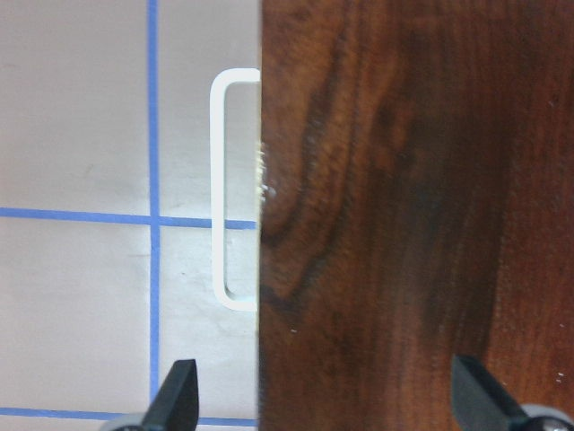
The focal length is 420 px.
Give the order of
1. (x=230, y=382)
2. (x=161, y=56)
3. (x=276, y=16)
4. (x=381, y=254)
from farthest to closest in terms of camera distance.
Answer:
(x=230, y=382) → (x=161, y=56) → (x=381, y=254) → (x=276, y=16)

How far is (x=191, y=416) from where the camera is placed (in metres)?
0.136

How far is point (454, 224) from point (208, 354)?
0.338m

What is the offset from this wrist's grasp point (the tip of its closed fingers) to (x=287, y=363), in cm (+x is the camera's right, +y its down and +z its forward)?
(-1.4, 3.3, 9.7)

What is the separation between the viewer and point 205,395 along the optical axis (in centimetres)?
48.7

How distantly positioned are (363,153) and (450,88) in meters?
0.060

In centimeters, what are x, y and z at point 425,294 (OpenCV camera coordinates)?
(8.2, 4.6, 25.2)

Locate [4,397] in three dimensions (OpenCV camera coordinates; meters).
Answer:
(-0.332, 0.210, 0.482)

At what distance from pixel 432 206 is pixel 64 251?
39.6 centimetres

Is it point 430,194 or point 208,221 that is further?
point 208,221

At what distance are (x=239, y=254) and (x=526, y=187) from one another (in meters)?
0.298

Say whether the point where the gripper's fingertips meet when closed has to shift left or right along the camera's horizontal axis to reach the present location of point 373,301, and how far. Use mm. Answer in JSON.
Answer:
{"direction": "right", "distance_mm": 39}

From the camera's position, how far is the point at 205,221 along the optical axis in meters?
0.454

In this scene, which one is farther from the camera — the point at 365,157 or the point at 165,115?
the point at 165,115

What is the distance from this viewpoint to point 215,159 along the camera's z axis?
444 millimetres

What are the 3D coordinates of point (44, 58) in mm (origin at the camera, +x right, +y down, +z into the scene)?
(-251, -162, 424)

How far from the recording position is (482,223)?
0.245 m

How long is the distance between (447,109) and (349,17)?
0.075 metres

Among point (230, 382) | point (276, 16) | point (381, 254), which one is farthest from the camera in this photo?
point (230, 382)

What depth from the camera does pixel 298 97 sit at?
232 millimetres

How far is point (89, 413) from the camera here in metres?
0.487

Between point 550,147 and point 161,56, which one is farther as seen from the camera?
point 161,56

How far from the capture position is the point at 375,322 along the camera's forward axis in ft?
0.833

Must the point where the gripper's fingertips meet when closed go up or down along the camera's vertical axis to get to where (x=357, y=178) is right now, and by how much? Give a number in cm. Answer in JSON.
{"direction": "up", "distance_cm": 8.0}

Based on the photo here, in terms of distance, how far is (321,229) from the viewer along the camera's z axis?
9.61 inches

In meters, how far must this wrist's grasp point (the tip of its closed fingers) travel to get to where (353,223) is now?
0.103

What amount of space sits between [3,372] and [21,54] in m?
0.354
